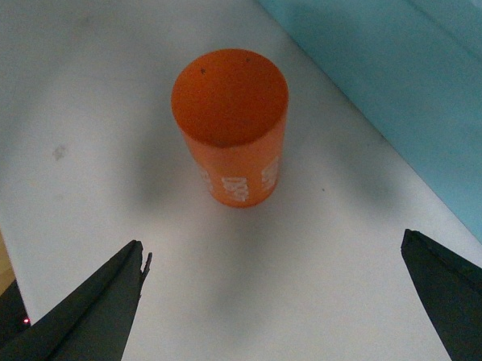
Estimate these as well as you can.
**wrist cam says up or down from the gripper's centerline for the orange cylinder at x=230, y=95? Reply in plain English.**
Up, in the image.

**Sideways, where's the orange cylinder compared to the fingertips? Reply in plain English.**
It comes to 0.4 inches to the left.

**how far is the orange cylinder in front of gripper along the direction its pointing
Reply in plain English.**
Still 1.7 inches.

